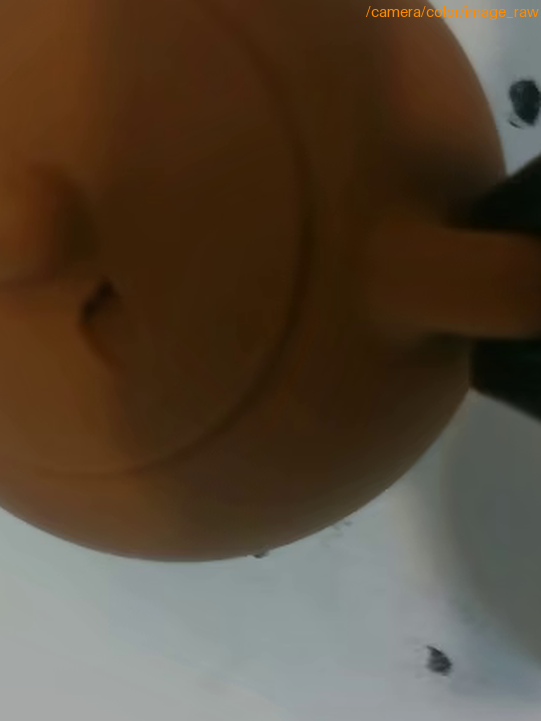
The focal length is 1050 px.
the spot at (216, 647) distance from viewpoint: 314 mm
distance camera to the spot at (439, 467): 279 mm
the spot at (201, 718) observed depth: 323 mm
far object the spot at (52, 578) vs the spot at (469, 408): the spot at (52, 578)
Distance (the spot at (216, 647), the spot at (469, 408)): 107 mm
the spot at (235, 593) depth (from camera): 307 mm
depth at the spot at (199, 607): 311 mm
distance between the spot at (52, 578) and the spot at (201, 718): 62 mm
